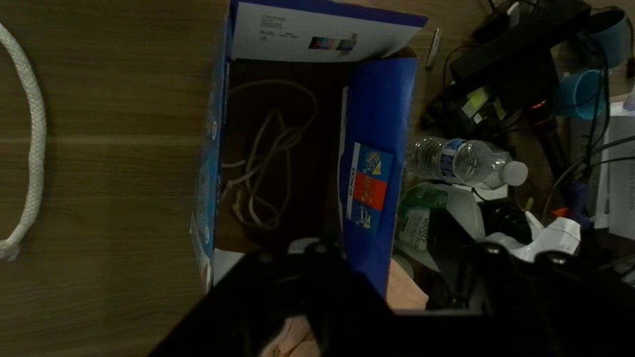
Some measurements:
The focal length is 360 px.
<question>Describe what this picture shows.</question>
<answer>A dim overhead view of a wooden surface with an open blue and white box holding a thin cord, a thicker white rope to the left, and a clutter of bottles, cables and other items to the right.</answer>
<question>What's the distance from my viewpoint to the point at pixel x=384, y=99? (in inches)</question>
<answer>12.8</answer>
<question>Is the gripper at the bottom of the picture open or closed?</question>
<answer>Open.</answer>
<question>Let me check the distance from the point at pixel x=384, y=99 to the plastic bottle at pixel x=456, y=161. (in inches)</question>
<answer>7.4</answer>
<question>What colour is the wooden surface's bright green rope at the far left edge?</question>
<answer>It's white, not green.</answer>
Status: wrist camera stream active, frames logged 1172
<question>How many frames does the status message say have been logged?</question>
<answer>The status message says 1172 frames have been logged.</answer>
